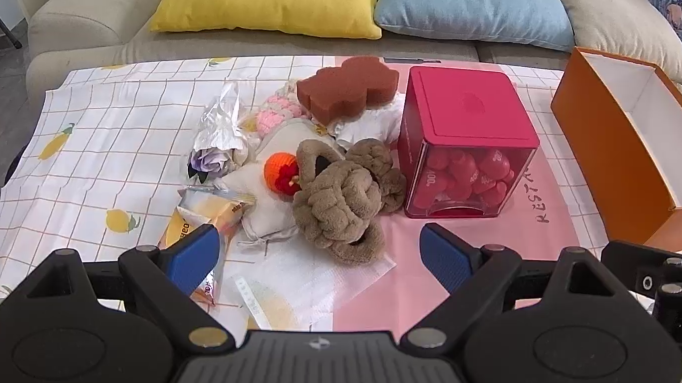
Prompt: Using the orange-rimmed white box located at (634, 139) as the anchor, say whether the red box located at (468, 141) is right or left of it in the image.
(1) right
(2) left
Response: 2

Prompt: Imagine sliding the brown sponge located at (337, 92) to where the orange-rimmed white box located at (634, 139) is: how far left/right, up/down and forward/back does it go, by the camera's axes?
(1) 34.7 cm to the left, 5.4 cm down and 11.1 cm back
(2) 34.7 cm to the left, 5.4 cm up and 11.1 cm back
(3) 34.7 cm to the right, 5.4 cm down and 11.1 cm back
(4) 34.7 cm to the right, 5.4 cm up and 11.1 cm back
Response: 3

